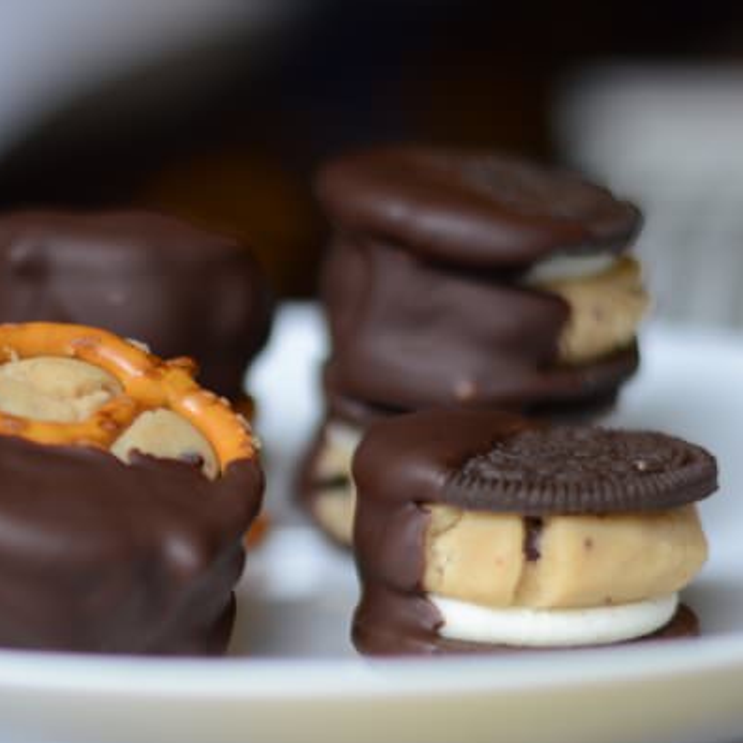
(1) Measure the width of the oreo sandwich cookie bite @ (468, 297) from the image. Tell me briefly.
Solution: Somewhere near 4.7 cm.
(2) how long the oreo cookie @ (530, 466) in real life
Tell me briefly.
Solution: Approximately 4.6 cm.
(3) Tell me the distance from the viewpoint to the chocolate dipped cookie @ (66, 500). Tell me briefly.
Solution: 32.5 cm, roughly.
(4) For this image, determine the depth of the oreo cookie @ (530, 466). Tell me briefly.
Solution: Looks like 34.8 cm.
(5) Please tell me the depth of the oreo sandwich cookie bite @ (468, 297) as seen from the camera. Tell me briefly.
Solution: Roughly 39.8 cm from the viewpoint.
